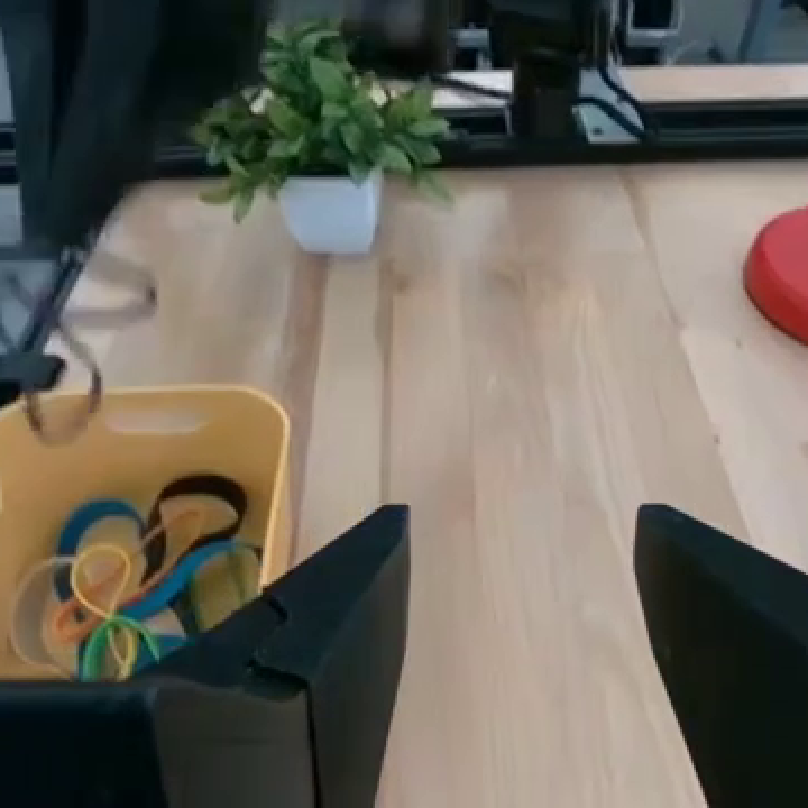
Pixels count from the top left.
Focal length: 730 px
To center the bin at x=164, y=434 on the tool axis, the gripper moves 15.0 centimetres left and 8.0 centimetres down.
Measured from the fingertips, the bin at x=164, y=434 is 28.5 centimetres away.
